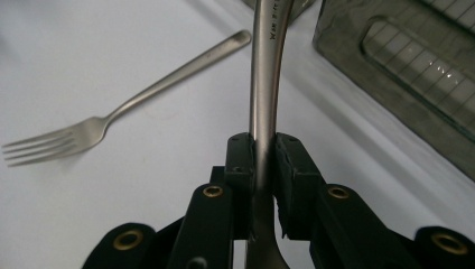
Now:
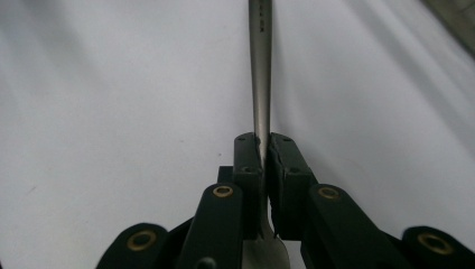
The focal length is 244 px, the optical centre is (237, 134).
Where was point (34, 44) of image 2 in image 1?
out of view
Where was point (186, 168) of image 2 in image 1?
[77, 101]
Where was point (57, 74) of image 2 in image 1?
out of view
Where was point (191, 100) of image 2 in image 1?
[79, 61]
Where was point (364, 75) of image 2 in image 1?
[180, 23]
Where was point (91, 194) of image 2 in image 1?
[19, 131]
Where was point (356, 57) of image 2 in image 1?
[175, 14]
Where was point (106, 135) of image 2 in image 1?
[29, 93]
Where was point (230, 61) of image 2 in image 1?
[101, 34]
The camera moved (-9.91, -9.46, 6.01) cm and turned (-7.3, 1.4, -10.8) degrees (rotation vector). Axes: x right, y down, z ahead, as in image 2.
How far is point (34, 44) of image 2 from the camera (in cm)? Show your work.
In image 1: out of view, so can't triangulate
Depth by eye ≈ 14.9 cm
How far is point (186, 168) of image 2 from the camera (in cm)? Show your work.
In image 1: (77, 101)
Lens distortion: small
With the camera's turn undone = (77, 101) rotated by (7.3, -1.4, 10.8) degrees = (75, 36)
Parallax in y = 36 - 168 = -132 px
Pixels from centre = 36 - 134 = -98 px
Depth = (focal length × move down - pixels from centre × move ahead) / parallax = (244 × (-9.46) - (-98) × 6.01) / (-132) = (-2308.24 - (-588.98)) / (-132) = -1719.26 / (-132) = 13.0 cm
